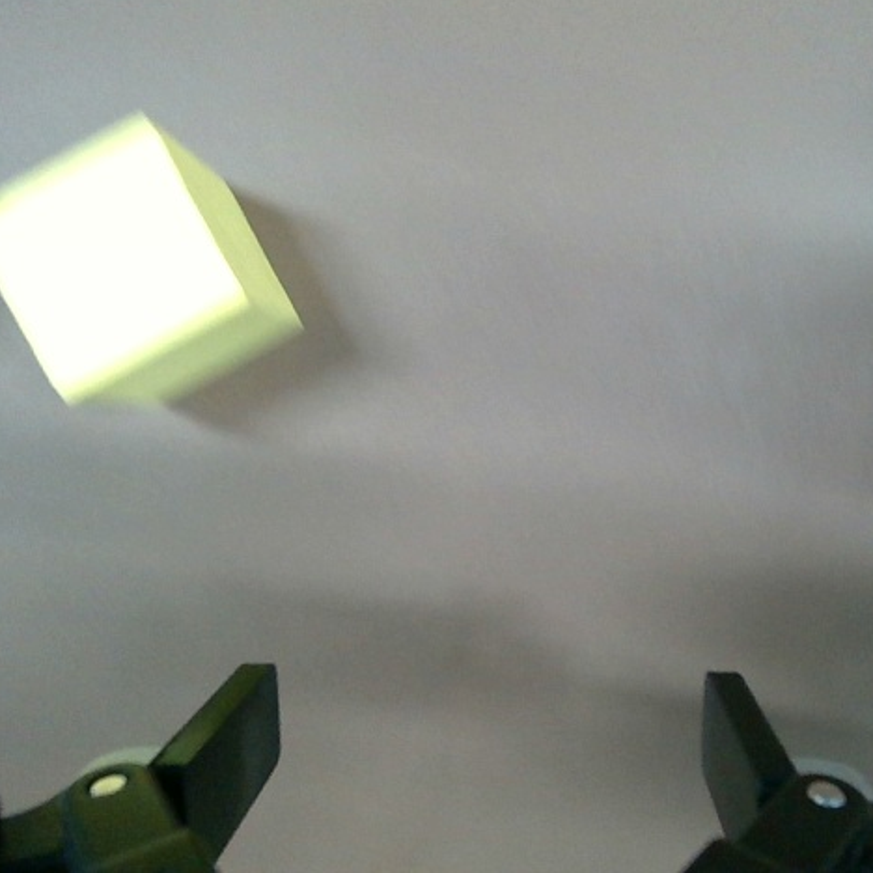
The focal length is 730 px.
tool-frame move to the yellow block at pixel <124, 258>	110mm to the left, 109mm up and 55mm forward
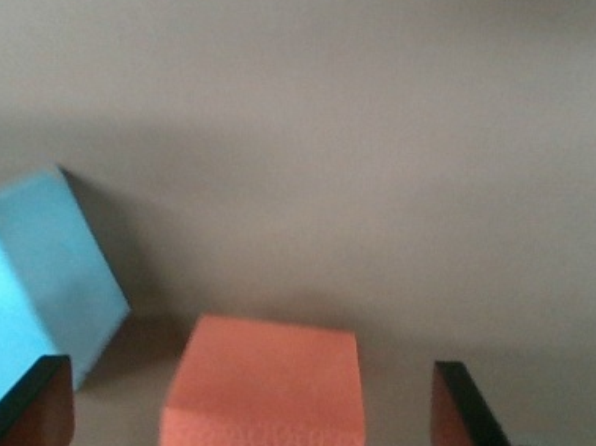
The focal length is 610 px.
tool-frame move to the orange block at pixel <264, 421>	3mm to the right, 12mm down and 6mm forward
